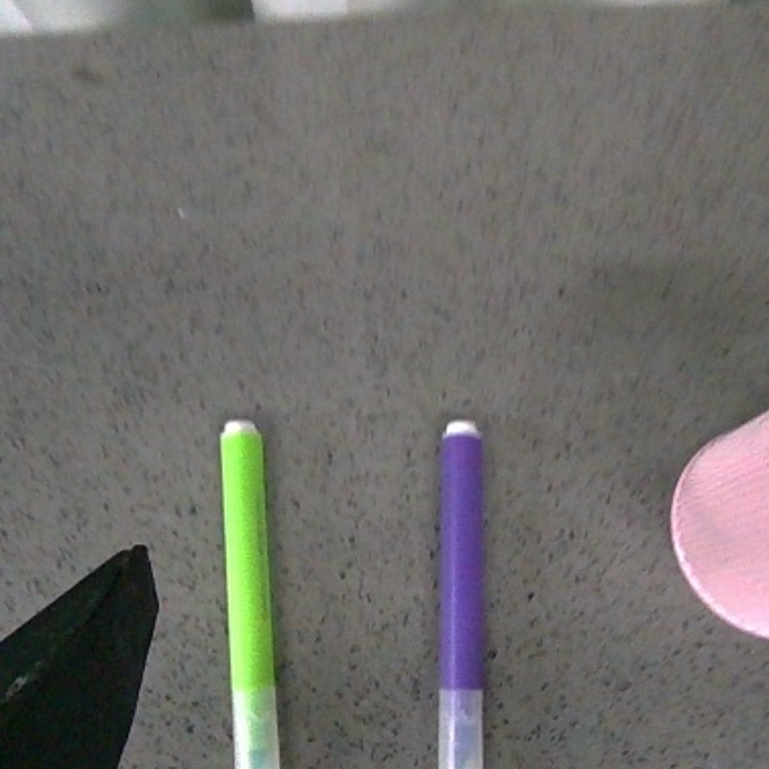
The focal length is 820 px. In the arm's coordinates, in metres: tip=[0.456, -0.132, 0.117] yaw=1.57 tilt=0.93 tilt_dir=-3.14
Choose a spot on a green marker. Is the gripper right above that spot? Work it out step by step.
Green marker: pixel (241, 441)
Going straight down, the gripper lands at: (415, 699)
Error right in the picture: about -0.064 m
Error up in the picture: about 0.087 m
Picture right, in the arm's axes = (cos(yaw), sin(yaw)) = (cos(1.57), sin(1.57)) = (0.001, 1.000)
Picture up, in the arm's axes = (-sin(yaw), cos(yaw)) = (-1.000, 0.001)
Move = error right * picture right + error up * picture up = -0.064 * (0.001, 1.000) + 0.087 * (-1.000, 0.001) = (-0.087, -0.064) m
Target = tip + move = (0.456, -0.132) + (-0.087, -0.064) = (0.369, -0.196) m
Length of the move = sqrt((-0.087)^2 + (-0.064)^2) = 0.108 m
Lined up (within 0.02 m)? 0.108 >= 0.02, so no
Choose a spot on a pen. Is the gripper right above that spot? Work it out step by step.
Pen: pixel (464, 449)
Going straight down, the gripper lands at: (415, 699)
Error right in the picture: about 0.017 m
Error up in the picture: about 0.087 m
Picture right, in the arm's axes = (cos(yaw), sin(yaw)) = (cos(1.57), sin(1.57)) = (0.001, 1.000)
Picture up, in the arm's axes = (-sin(yaw), cos(yaw)) = (-1.000, 0.001)
Move = error right * picture right + error up * picture up = 0.017 * (0.001, 1.000) + 0.087 * (-1.000, 0.001) = (-0.087, 0.017) m
Target = tip + move = (0.456, -0.132) + (-0.087, 0.017) = (0.369, -0.115) m
Length of the move = sqrt((-0.087)^2 + 0.017^2) = 0.089 m
Lined up (within 0.02 m)? 0.089 >= 0.02, so no
